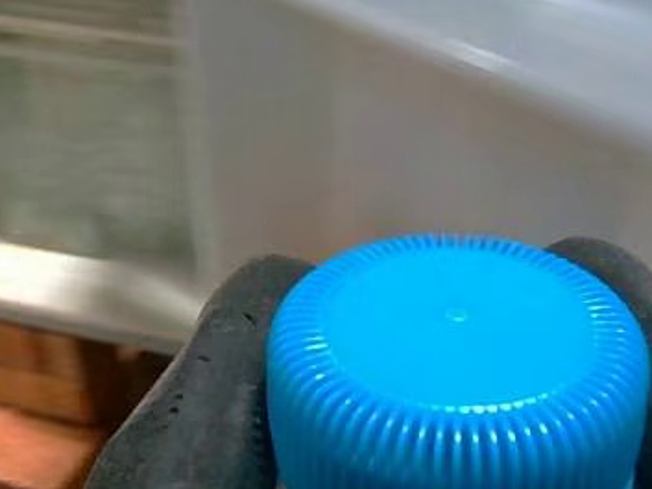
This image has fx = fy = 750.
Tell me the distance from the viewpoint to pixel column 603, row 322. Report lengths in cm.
6.4 cm
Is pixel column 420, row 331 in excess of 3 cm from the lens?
Yes
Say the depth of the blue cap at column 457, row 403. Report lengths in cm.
5.7 cm
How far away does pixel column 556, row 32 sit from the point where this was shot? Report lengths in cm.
25.7 cm
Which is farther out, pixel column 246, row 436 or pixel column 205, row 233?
Pixel column 205, row 233
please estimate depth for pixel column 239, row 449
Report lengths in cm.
6.1 cm
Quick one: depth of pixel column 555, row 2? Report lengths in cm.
27.3 cm
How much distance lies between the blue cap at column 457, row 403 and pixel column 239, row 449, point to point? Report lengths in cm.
1.8 cm
